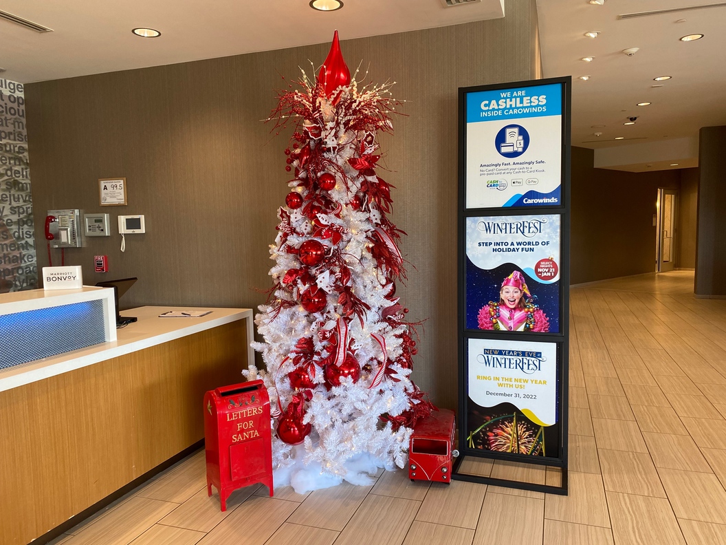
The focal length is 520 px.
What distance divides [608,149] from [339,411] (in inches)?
453

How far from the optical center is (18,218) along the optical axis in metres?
4.48

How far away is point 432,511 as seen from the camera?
2639mm

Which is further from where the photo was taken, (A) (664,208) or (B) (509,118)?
(A) (664,208)

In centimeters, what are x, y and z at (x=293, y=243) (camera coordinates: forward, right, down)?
(289, -38, -16)

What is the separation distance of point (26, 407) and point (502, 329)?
7.94 feet

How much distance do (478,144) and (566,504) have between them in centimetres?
199

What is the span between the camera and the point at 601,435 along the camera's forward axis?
3561mm

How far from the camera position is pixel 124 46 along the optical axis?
143 inches

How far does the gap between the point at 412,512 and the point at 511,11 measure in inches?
117

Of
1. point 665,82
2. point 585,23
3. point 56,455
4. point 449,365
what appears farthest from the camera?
point 665,82

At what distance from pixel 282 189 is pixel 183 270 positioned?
42.6 inches

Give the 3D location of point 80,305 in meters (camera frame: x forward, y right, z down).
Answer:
(2.69, -1.45, 0.17)

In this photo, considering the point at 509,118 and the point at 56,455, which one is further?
the point at 509,118

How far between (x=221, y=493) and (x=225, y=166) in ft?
7.77

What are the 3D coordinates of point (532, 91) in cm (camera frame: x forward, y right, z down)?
(287, 93, -99)

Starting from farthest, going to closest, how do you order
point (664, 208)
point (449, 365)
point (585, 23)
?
point (664, 208)
point (585, 23)
point (449, 365)

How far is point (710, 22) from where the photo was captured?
4.69 metres

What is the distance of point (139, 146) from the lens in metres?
4.21

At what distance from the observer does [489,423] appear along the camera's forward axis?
3098 millimetres

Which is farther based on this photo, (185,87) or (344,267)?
(185,87)

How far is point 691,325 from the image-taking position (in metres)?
7.24

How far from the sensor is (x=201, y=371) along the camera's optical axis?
11.3 feet
